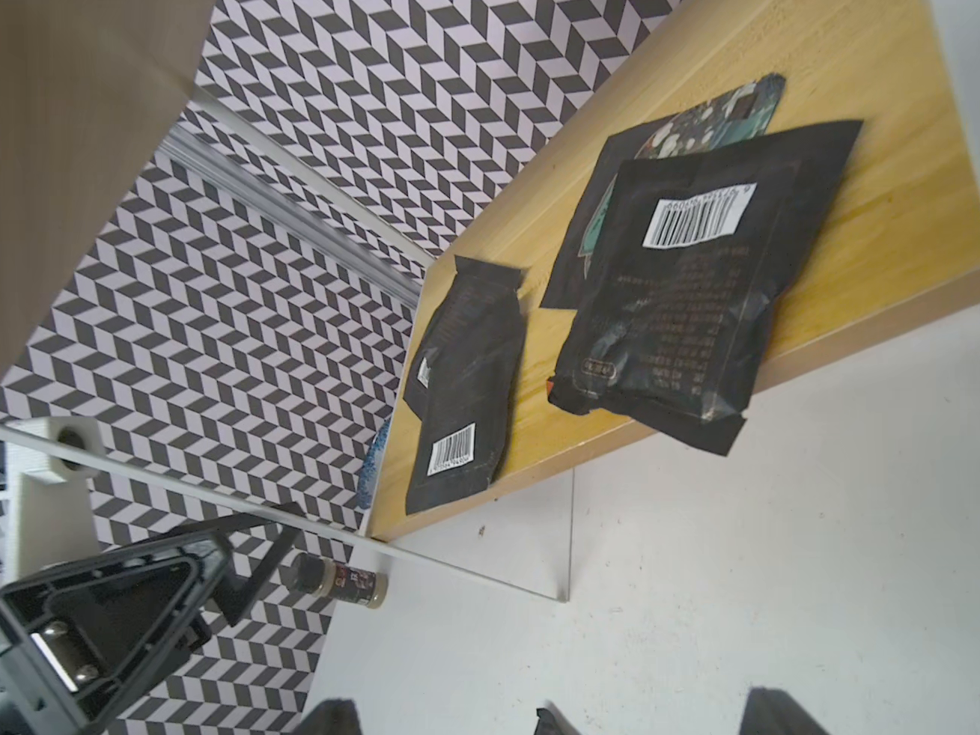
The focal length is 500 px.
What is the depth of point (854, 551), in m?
0.24
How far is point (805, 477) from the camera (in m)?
0.27
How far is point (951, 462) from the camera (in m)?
0.22
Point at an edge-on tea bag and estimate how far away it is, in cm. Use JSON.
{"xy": [713, 220], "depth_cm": 14.2}
